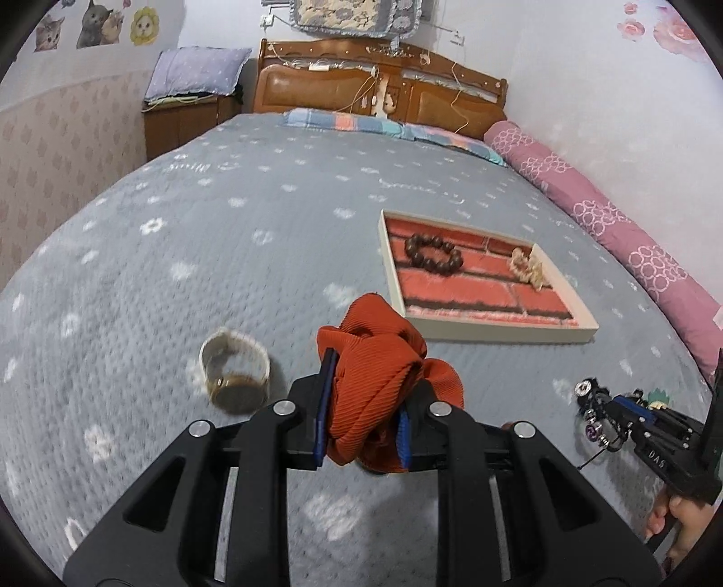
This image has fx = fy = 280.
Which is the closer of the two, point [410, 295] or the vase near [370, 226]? This image doesn't seem to have a vase in it.
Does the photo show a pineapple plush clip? nope
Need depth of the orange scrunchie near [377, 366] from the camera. around 0.09 metres
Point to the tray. [492, 329]
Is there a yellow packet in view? nope
